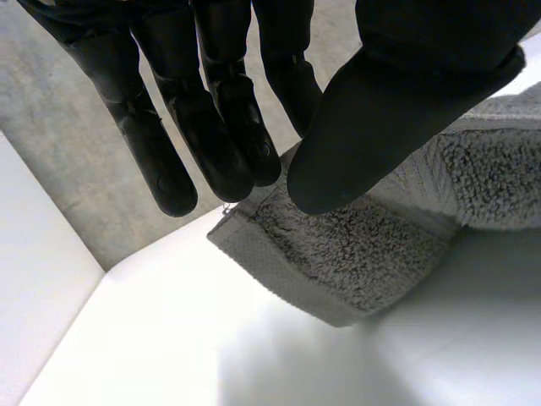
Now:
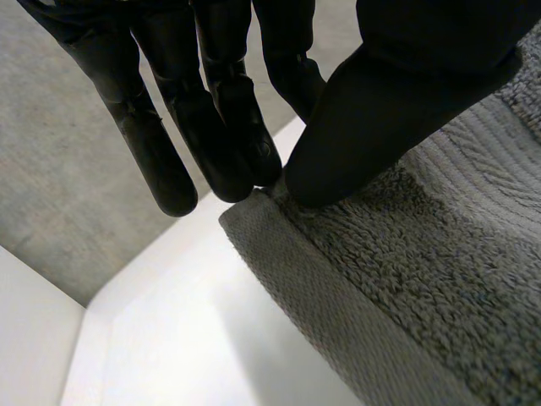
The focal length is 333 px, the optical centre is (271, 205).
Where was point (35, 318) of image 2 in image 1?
[65, 268]
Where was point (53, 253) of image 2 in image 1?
[92, 220]
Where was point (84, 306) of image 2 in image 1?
[105, 271]
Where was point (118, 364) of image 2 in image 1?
[115, 319]
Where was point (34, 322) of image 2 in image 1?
[63, 271]
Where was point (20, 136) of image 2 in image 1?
[91, 122]
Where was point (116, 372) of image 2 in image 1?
[111, 324]
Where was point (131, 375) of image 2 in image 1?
[121, 329]
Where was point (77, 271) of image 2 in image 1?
[107, 240]
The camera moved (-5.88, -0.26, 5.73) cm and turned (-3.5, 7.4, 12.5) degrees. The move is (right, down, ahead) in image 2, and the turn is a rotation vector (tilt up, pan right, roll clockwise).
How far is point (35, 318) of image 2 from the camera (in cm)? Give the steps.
In image 1: (65, 268)
Lens distortion: small
Corrected for the turn = (65, 268) rotated by (3.5, -7.4, -12.5) degrees = (23, 303)
Parallax in y = 303 - 318 = -15 px
Pixels from centre = 303 - 205 = 98 px
Depth = (focal length · move down - pixels from centre · move ahead) / parallax = (333 · (-0.26) - 98 · 5.73) / (-15) = (-86.58 - 561.54) / (-15) = -648.12 / (-15) = 43.2 cm
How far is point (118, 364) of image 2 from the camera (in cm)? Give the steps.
In image 1: (115, 319)
Lens distortion: small
Corrected for the turn = (115, 319) rotated by (3.5, -7.4, -12.5) degrees = (92, 341)
Parallax in x = 92 - 118 = -26 px
Pixels from centre = 92 - 271 = -179 px
Depth = (focal length · move right - pixels from centre · move ahead) / parallax = (333 · (-5.88) - (-179) · 5.73) / (-26) = (-1958.04 - (-1025.67)) / (-26) = -932.37 / (-26) = 35.9 cm
